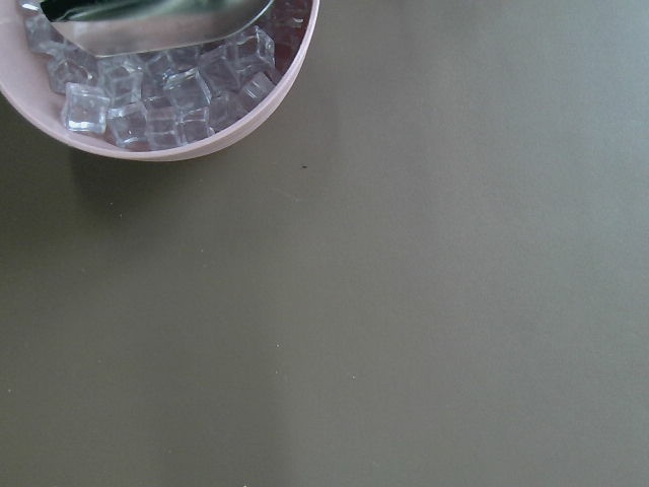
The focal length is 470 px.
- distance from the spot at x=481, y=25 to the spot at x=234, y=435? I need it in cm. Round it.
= 36
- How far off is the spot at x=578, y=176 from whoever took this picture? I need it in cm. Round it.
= 35
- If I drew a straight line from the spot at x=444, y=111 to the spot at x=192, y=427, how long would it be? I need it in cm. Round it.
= 30
